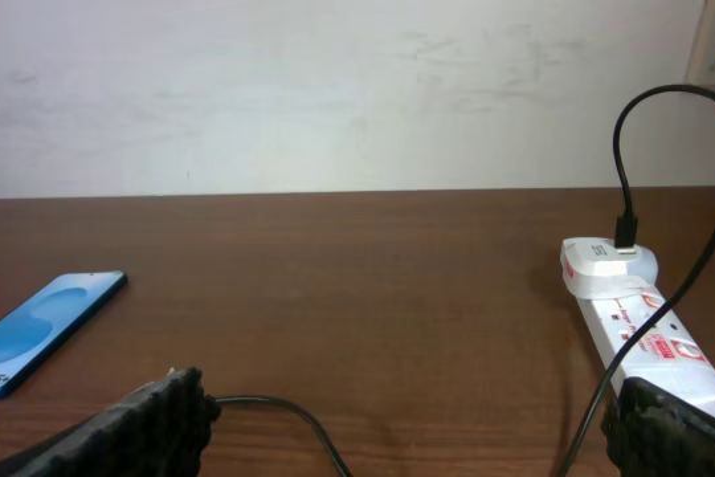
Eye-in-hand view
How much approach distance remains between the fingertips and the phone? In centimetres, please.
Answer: 23.0
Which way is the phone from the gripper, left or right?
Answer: left
